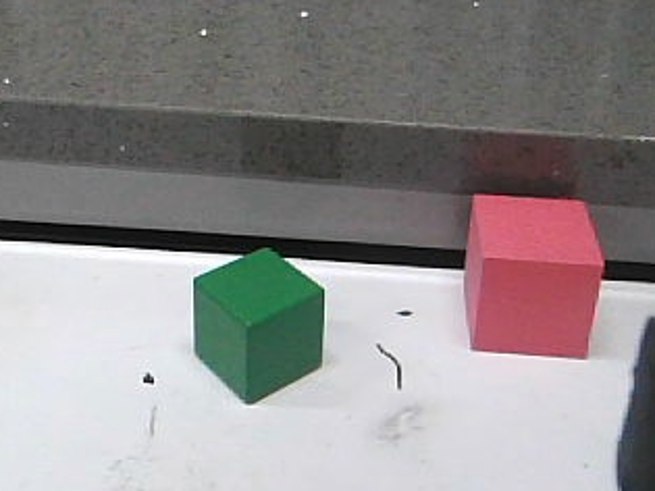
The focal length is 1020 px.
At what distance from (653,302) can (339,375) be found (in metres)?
0.191

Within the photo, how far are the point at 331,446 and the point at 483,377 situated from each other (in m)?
0.093

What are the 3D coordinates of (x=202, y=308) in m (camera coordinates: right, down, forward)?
(-0.062, 0.031, 0.511)

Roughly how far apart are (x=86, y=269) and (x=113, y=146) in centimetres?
7.4

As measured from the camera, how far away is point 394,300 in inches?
22.94

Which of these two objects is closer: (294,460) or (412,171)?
(294,460)

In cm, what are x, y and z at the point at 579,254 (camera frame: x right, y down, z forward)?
(12.5, 0.4, 52.0)

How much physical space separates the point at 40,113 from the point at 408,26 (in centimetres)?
25.2

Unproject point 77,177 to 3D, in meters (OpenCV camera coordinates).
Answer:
(-0.147, -0.040, 0.596)

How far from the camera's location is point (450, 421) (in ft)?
1.671

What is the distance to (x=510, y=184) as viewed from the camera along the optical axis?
0.576 meters

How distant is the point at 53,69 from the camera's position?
59.8cm

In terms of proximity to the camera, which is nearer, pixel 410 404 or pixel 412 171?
pixel 410 404

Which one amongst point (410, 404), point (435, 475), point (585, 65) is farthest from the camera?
point (585, 65)

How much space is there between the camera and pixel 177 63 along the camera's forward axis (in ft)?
2.010

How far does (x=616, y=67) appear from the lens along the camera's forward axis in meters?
0.629

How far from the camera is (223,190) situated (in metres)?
0.594

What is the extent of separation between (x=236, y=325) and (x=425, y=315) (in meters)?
0.129

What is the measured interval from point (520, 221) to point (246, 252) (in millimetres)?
169

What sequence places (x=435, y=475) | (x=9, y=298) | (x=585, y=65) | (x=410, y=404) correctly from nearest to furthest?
(x=435, y=475) → (x=410, y=404) → (x=9, y=298) → (x=585, y=65)

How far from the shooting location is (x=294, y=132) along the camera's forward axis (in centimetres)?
56.6

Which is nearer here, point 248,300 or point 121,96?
point 248,300

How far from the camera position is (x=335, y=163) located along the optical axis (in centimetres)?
57.7
